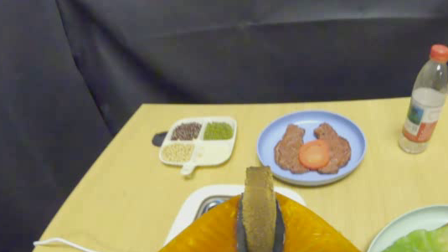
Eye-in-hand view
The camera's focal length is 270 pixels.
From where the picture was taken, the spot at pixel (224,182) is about 501 millimetres away.
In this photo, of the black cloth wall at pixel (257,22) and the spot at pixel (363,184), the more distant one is the black cloth wall at pixel (257,22).
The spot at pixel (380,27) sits 581 millimetres from the camera.
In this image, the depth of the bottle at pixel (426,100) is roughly 356 millimetres.
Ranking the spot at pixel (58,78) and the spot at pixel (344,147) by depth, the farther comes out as the spot at pixel (58,78).
